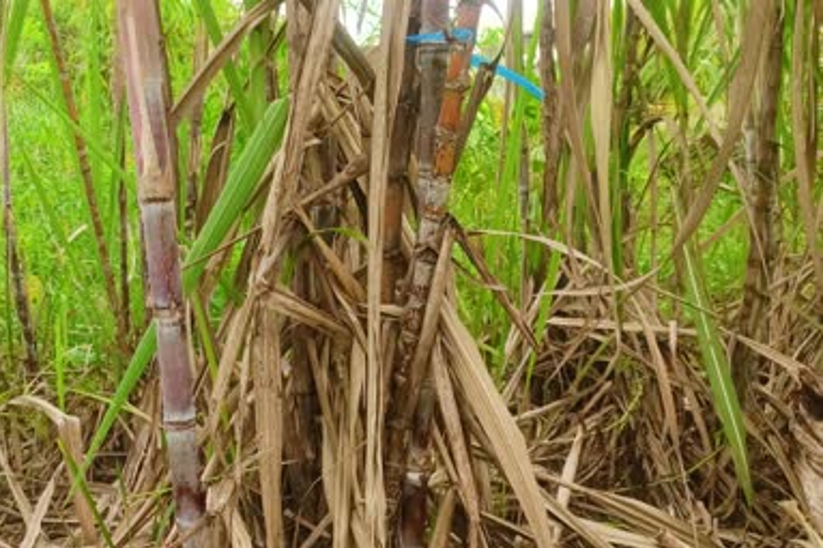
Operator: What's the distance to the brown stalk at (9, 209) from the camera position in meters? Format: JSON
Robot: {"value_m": 2.39}
